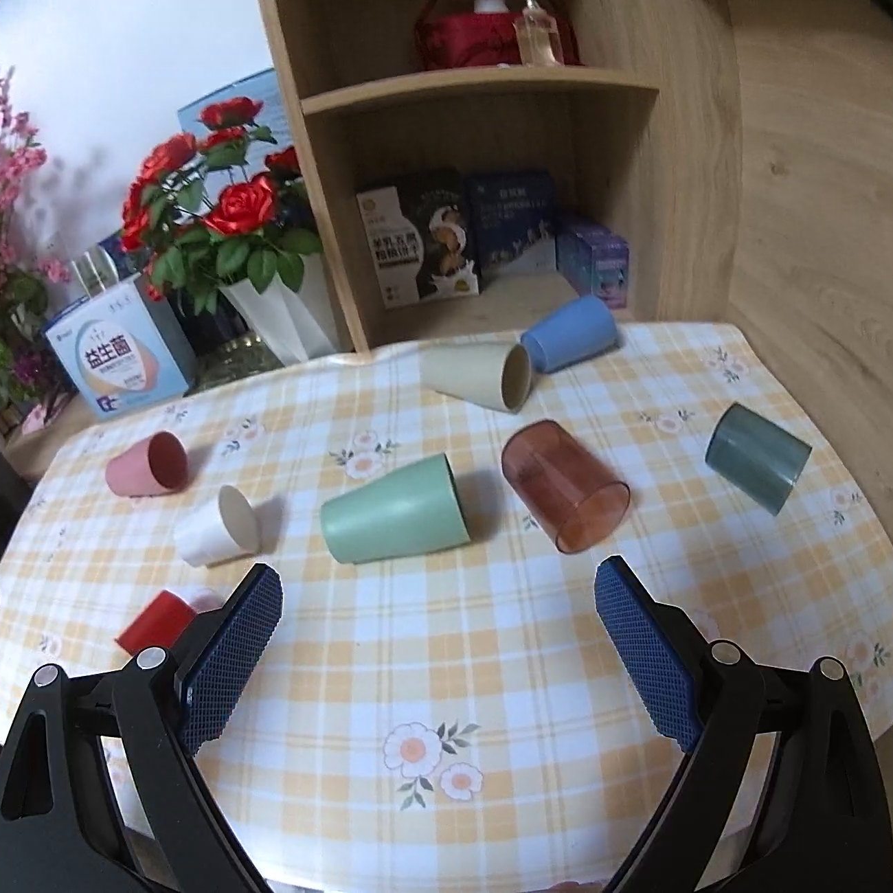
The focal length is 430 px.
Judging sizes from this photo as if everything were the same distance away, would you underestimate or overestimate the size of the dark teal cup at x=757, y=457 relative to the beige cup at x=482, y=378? overestimate
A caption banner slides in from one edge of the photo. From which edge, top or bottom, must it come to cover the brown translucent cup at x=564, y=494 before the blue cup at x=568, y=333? bottom
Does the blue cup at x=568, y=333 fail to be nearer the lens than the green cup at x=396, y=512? yes
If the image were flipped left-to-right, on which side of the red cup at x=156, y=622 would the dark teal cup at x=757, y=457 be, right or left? left
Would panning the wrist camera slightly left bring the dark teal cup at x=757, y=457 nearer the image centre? no
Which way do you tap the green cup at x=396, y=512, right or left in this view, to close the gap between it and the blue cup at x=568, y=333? right
